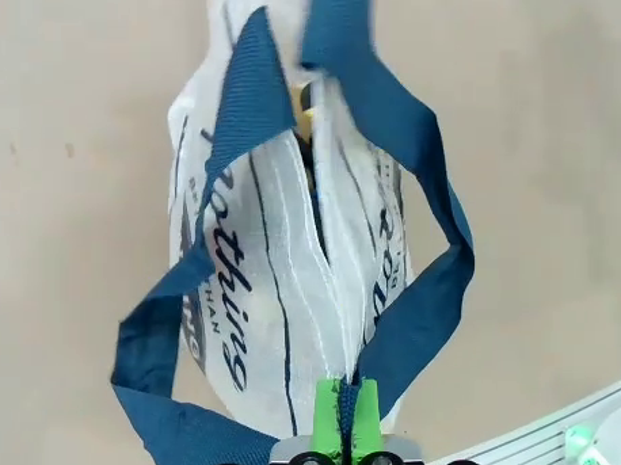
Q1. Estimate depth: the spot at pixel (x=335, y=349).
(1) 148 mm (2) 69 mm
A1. 1

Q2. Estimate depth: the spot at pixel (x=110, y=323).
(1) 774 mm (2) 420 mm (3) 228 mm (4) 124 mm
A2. 2

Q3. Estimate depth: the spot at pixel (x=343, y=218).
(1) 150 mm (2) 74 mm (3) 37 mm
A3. 1

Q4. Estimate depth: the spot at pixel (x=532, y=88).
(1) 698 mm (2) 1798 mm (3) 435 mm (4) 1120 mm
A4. 3

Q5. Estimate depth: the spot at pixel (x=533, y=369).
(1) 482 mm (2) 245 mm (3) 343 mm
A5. 1

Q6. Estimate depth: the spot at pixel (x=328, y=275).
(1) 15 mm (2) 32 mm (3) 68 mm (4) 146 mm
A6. 4

